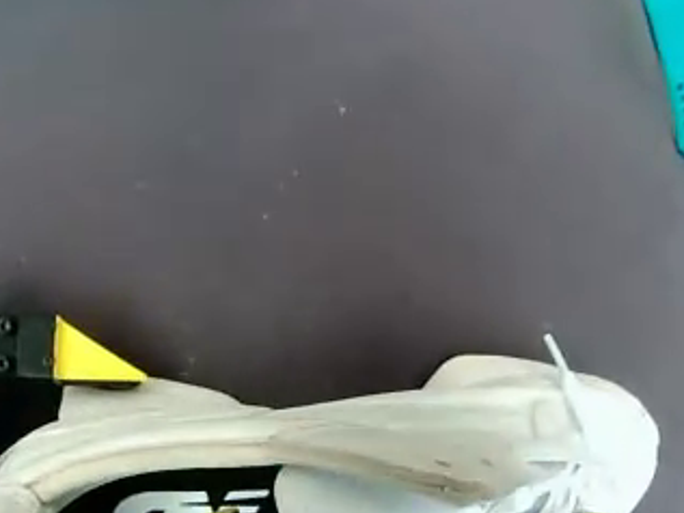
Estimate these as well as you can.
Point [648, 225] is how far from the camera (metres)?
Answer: Close to 0.275m.
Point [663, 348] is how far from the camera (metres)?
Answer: Close to 0.260m.
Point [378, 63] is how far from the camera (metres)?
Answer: Close to 0.229m.
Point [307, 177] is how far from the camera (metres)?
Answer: Close to 0.204m.
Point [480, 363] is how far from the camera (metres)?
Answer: Close to 0.195m.
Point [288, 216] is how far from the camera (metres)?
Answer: Close to 0.198m.
